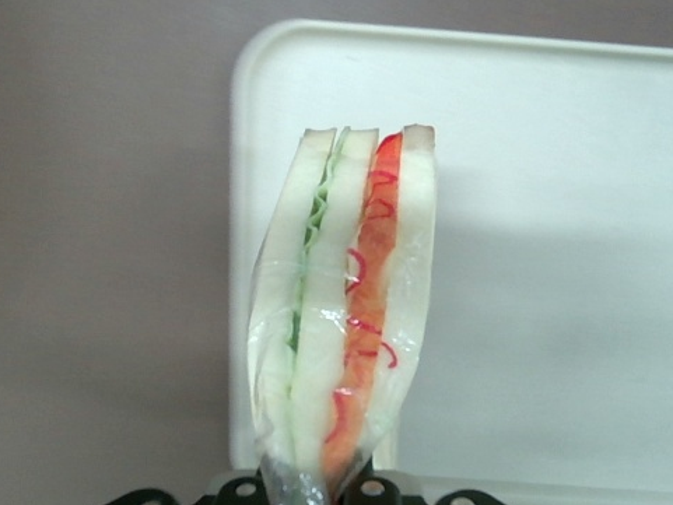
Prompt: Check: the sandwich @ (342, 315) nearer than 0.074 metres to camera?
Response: No

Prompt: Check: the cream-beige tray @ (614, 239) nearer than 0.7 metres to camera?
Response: Yes

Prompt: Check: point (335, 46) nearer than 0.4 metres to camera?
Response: Yes

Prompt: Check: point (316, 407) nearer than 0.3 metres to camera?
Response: Yes

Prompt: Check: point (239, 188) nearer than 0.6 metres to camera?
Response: Yes

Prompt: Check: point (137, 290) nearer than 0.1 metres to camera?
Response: No

